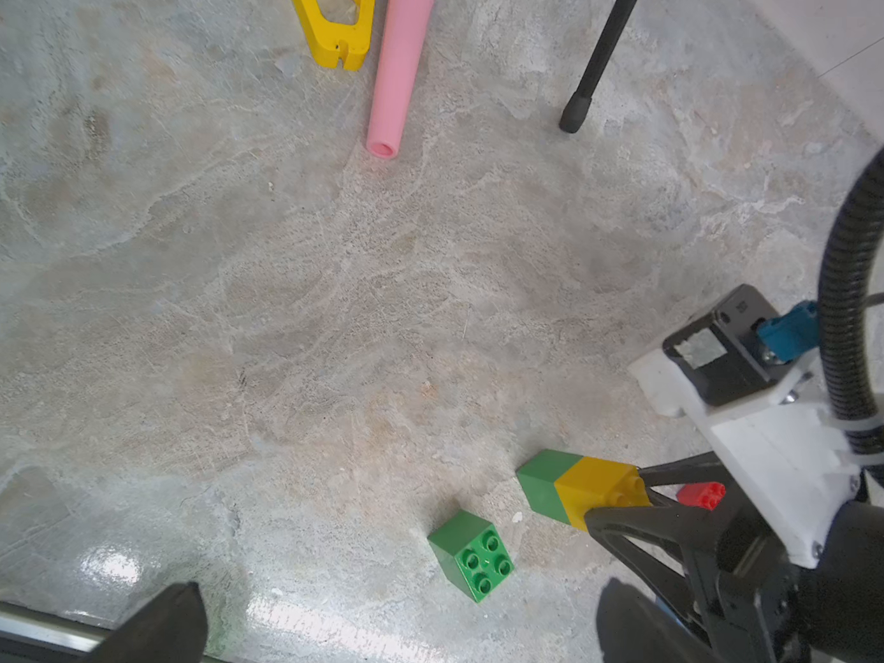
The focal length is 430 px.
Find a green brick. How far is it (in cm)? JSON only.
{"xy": [476, 563], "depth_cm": 24.6}
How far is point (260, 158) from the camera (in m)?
0.261
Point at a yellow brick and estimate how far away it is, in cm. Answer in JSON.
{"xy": [599, 483], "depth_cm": 25.3}
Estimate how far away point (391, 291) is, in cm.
28.3
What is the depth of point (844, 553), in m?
0.154
